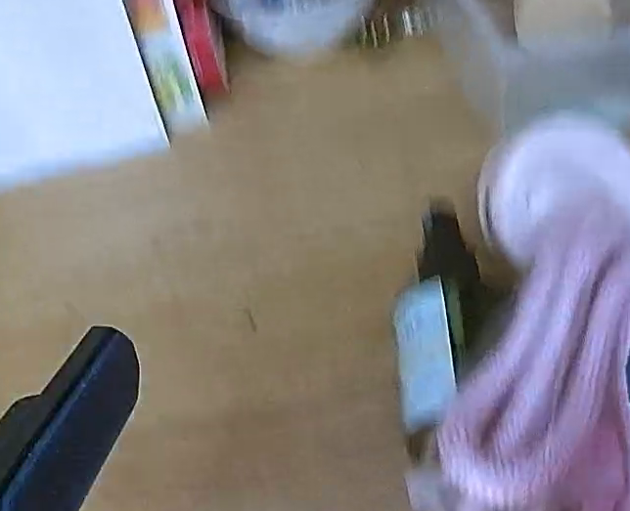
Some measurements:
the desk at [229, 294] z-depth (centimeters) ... 24.6
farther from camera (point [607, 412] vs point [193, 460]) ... point [193, 460]
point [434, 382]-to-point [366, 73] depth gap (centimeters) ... 15.8
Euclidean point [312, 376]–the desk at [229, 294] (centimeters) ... 5.2
